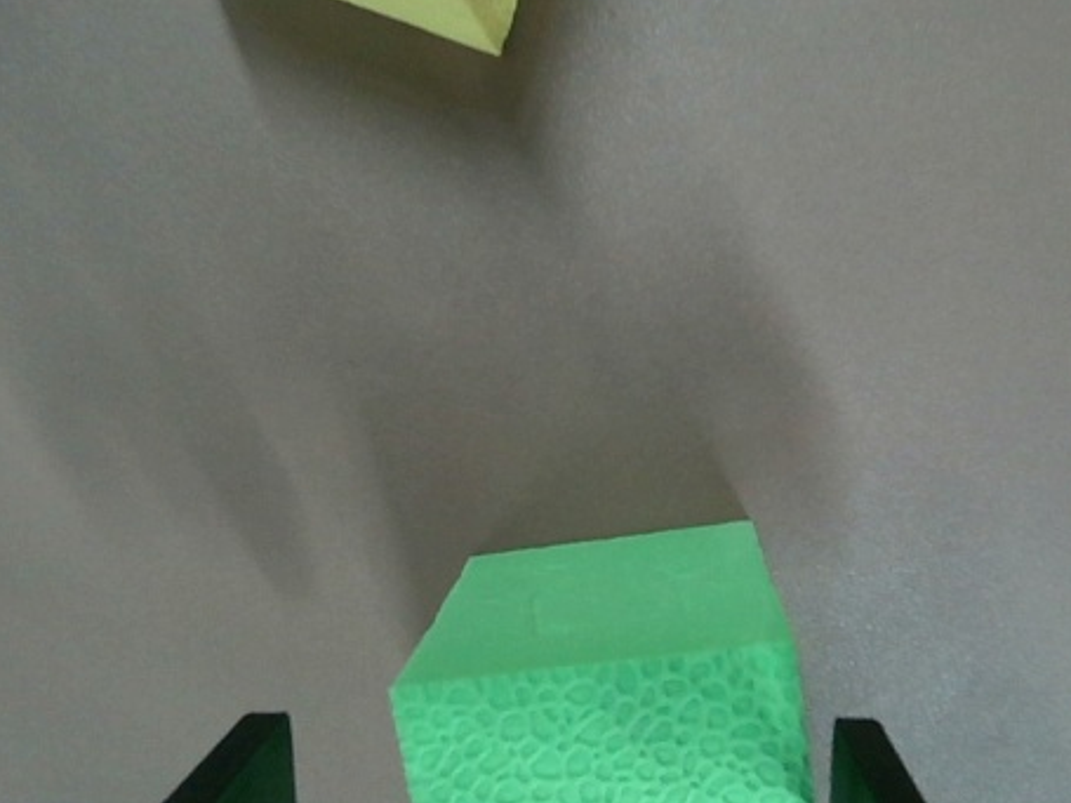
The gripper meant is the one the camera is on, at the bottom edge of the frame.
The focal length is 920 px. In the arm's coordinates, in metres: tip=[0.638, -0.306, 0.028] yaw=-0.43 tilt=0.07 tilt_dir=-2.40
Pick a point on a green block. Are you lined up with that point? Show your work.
Green block: pixel (606, 766)
Spot straight below the gripper: (562, 769)
Offset right in the image ≈ 0.010 m
Offset up in the image ≈ 0.018 m
Image right, in the arm's axes = (cos(yaw), sin(yaw)) = (cos(-0.43), sin(-0.43)) = (0.909, -0.417)
Image up, in the arm's axes = (-sin(yaw), cos(yaw)) = (0.417, 0.909)
Move = offset right × image right + offset up × image up = 0.010 × (0.909, -0.417) + 0.018 × (0.417, 0.909) = (0.017, 0.012) m
New position = tip + move = (0.638, -0.306) + (0.017, 0.012) = (0.655, -0.294) m
Length of the move = √(0.017² + 0.012²) = 0.021 m
Lined up (within 0.02 m)? 0.021 ≥ 0.02, so no
